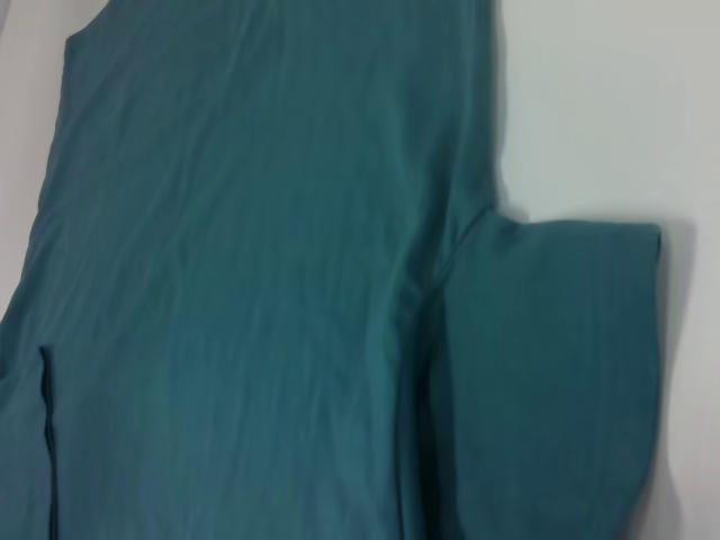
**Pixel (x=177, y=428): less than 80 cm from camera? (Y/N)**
Y

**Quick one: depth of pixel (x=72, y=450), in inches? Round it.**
about 19 in

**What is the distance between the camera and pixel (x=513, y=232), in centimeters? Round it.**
about 28 cm

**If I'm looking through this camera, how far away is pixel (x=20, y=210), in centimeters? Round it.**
about 72 cm

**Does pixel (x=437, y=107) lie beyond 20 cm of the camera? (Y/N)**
Y

